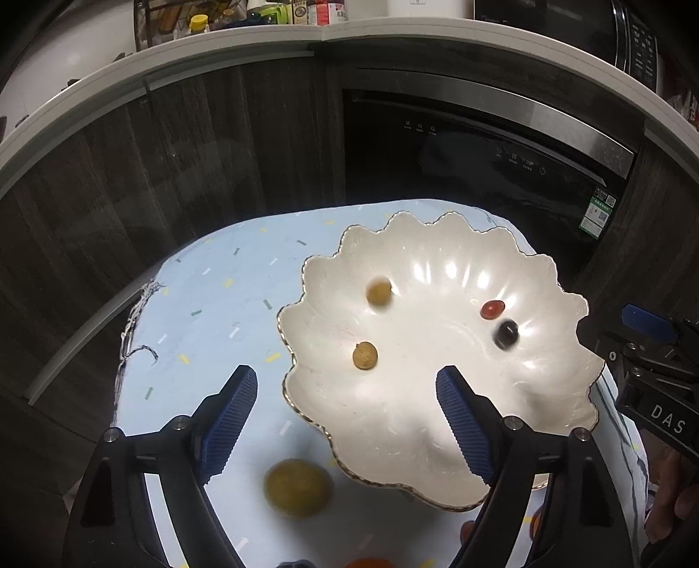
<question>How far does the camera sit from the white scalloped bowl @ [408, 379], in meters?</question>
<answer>0.227 m</answer>
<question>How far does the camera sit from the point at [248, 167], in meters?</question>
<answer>0.487 m</answer>
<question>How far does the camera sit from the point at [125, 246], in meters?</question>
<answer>0.360 m</answer>
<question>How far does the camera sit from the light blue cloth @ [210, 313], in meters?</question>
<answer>0.287 m</answer>
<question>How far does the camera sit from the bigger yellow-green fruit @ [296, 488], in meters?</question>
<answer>0.141 m</answer>
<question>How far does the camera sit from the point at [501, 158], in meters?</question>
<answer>0.365 m</answer>
